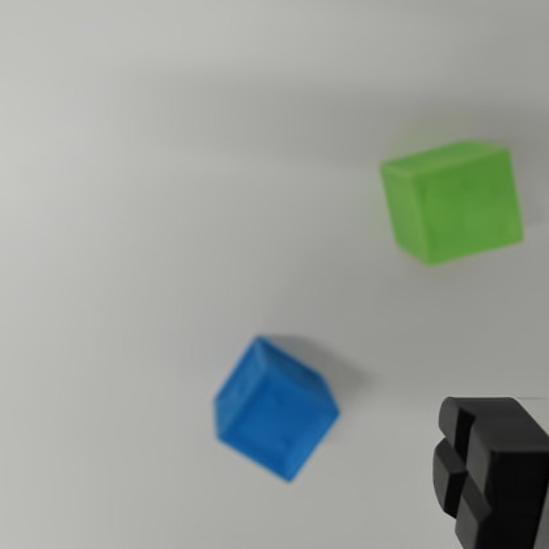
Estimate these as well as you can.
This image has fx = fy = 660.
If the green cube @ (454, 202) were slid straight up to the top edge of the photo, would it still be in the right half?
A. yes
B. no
A. yes
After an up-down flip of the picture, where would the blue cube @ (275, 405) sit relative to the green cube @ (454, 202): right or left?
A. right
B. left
B. left
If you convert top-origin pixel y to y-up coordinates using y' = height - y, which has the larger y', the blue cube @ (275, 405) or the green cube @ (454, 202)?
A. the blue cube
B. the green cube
B. the green cube
